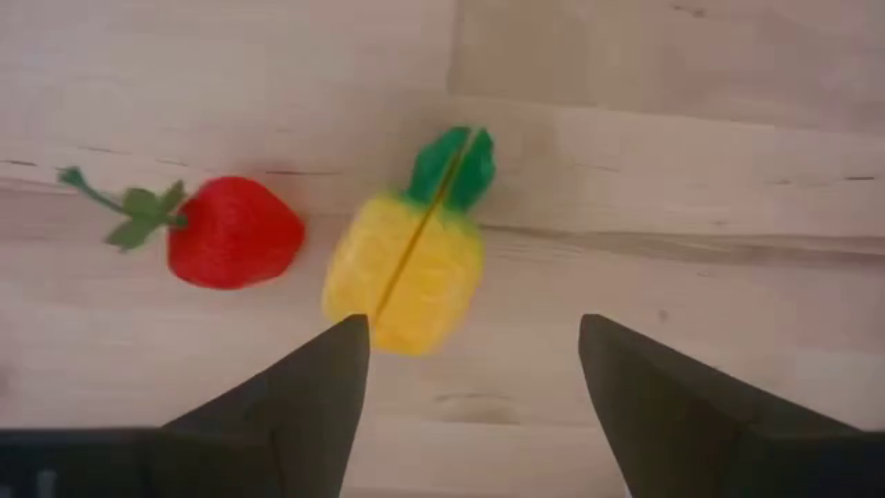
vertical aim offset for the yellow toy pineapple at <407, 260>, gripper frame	Up by 0.6 cm.
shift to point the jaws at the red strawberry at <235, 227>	Left by 7.4 cm, up by 1.3 cm.
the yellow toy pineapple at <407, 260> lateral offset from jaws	Left by 2.0 cm.
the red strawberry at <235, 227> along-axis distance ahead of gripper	3.8 cm.
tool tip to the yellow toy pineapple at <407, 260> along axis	2.9 cm.
